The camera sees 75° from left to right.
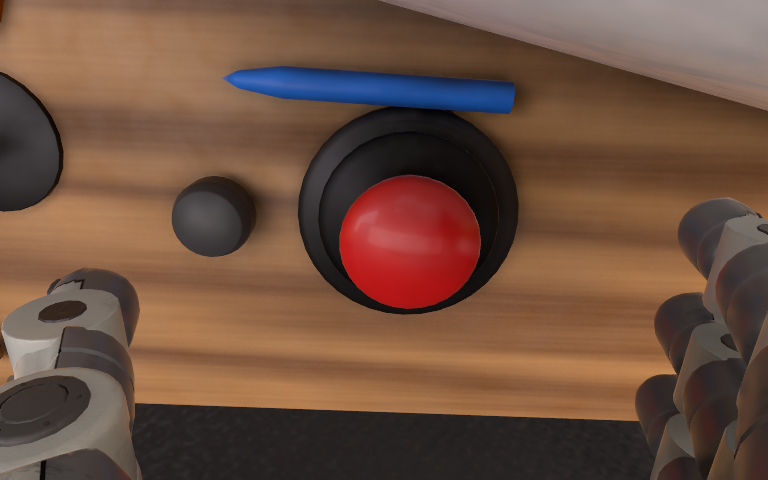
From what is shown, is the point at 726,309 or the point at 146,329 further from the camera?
the point at 146,329

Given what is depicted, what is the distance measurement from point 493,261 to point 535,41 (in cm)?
13.5

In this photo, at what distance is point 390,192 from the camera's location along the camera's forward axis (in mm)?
261

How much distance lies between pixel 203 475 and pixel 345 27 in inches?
31.70

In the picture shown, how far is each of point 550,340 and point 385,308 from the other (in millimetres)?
121

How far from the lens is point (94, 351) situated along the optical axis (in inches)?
4.52

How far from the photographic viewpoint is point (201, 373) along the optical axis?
0.375 metres

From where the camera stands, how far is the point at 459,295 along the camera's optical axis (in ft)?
1.098

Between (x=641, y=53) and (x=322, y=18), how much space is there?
0.586ft

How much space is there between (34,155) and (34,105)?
0.099ft

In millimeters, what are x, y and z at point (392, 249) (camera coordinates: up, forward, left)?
(-5, 267, -4)

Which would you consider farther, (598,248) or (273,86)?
(598,248)

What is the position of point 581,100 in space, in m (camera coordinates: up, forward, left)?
(0.082, 0.296, -0.116)

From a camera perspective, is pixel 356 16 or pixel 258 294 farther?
pixel 258 294

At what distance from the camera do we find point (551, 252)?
1.091 feet

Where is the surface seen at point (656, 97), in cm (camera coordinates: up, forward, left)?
(8.3, 29.4, -15.9)

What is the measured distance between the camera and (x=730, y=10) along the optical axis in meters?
0.070

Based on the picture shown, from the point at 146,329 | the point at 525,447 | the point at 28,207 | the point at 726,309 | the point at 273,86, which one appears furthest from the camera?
the point at 525,447

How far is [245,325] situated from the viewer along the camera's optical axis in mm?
358

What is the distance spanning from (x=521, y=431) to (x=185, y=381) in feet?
2.467

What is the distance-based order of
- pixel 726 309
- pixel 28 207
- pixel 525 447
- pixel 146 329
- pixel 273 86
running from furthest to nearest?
pixel 525 447
pixel 146 329
pixel 28 207
pixel 273 86
pixel 726 309

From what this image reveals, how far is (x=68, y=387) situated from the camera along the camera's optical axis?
0.096 metres

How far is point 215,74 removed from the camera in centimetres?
29.4
